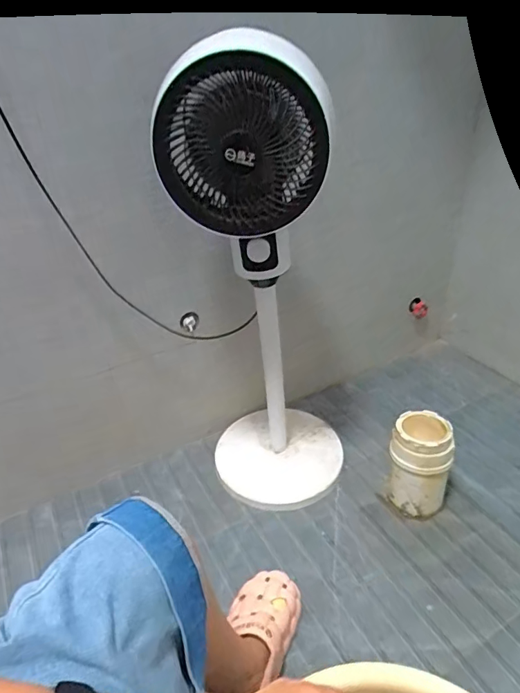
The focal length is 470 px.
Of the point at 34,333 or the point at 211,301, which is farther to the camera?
the point at 211,301

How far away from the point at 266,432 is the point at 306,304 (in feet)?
1.022

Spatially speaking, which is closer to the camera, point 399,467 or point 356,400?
point 399,467

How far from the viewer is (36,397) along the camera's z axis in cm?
91.8

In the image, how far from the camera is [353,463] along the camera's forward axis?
1015 millimetres

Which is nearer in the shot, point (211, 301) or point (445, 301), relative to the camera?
point (211, 301)

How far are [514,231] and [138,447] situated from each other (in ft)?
3.507

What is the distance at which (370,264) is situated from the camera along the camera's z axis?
1171mm

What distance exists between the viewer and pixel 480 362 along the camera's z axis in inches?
50.60

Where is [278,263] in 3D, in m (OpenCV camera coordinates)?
(0.029, -0.134, 0.753)

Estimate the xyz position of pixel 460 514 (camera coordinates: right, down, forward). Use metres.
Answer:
(0.382, 0.322, 0.895)

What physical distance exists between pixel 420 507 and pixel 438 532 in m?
0.051

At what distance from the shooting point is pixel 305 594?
78.3 cm

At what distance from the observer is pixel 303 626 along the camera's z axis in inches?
29.35

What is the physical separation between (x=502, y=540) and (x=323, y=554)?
1.069 ft

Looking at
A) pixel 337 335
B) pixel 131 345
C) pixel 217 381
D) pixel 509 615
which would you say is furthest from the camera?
pixel 337 335

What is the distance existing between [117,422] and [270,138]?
0.667 m

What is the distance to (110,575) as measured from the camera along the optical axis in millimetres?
362

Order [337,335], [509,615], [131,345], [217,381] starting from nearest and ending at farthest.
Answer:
1. [509,615]
2. [131,345]
3. [217,381]
4. [337,335]

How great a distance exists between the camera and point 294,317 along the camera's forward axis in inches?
42.49

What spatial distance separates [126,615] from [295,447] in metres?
0.701

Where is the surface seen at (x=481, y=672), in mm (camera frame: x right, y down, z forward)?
(320, 471, 677)

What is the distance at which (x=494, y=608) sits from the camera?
74.6 centimetres
